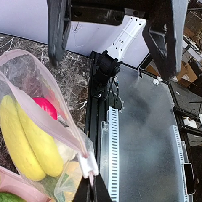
Question: Straight-line distance, the white slider seen at (86, 162) to the surface at (84, 118)? Answer in a sentence.
Answer: The real-world distance between the white slider seen at (86, 162) and the surface at (84, 118) is approximately 40.3 centimetres.

Question: distance camera the white slider seen at (86, 162)
Answer in a sentence.
Answer: The depth of the white slider seen at (86, 162) is 8.4 centimetres.

Question: The surface at (39, 54) to the surface at (105, 30), how far? Answer in a sentence.
Answer: Measured in 3D, the distance from the surface at (39, 54) to the surface at (105, 30) is 33.7 centimetres.

Question: What distance is the surface at (76, 118) from the camera at? Answer in a sentence.
Answer: The camera depth at the surface at (76, 118) is 46.8 centimetres.

Question: depth from camera for the surface at (142, 117)
Answer in a sentence.
Answer: In this image, the depth of the surface at (142, 117) is roughly 60.6 centimetres.

